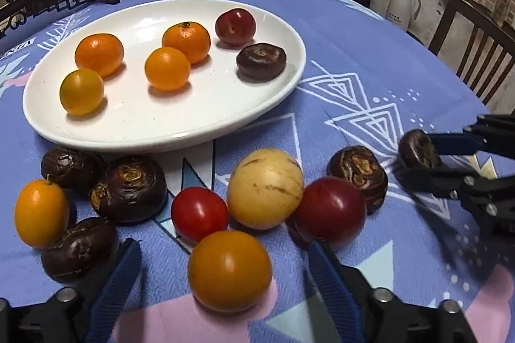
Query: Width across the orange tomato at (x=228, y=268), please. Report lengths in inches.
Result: 1.4 inches
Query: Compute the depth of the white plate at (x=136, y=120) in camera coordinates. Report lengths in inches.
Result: 7.2 inches
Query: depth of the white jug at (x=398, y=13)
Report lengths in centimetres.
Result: 91.8 centimetres
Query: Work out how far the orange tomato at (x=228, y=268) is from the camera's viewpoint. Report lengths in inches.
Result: 3.8 inches
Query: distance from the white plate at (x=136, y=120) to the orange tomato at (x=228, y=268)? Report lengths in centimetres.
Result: 13.2 centimetres
